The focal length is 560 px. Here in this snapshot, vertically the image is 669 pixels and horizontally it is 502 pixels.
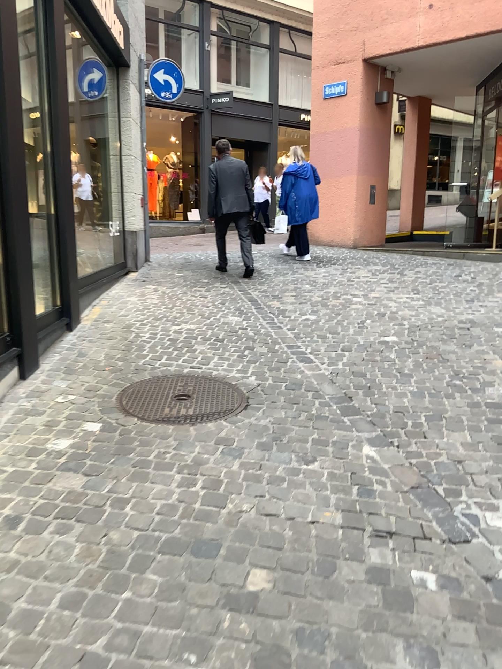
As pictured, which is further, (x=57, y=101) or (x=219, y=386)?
(x=57, y=101)

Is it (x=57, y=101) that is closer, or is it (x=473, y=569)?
(x=473, y=569)

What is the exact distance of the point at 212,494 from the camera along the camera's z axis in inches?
90.1

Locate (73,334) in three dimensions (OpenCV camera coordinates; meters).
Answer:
(-1.35, 0.06, 4.27)

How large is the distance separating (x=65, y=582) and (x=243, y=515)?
2.27 ft

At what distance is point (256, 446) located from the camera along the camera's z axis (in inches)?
107

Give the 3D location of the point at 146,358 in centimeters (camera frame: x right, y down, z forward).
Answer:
(-72, 22, 390)

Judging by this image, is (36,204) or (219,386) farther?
(36,204)

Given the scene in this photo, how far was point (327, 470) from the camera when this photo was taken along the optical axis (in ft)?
8.28

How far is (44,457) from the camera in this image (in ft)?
8.22

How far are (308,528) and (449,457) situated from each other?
3.08 ft

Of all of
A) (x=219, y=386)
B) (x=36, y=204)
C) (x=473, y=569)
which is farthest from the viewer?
(x=36, y=204)

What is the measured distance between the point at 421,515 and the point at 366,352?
6.60 ft

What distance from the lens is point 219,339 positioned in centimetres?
435

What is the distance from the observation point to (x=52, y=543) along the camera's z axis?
6.35ft

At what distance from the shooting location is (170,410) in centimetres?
308

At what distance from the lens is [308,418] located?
307 centimetres

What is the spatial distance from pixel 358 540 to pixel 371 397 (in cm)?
141

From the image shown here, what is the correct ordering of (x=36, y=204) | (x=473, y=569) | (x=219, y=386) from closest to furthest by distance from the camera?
(x=473, y=569)
(x=219, y=386)
(x=36, y=204)

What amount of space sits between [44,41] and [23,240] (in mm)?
1682

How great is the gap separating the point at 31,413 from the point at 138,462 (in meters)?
0.80

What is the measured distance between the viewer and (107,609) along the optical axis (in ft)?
5.45

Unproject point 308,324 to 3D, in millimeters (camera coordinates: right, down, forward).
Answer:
(510, -27, 4848)
